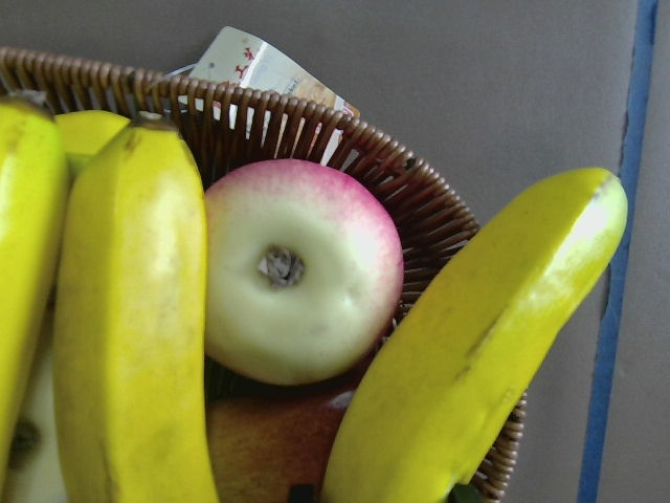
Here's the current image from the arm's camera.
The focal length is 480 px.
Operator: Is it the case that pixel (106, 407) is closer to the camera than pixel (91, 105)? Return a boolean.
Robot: true
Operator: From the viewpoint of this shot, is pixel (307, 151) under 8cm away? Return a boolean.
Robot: false
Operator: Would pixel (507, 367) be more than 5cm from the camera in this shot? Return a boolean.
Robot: true
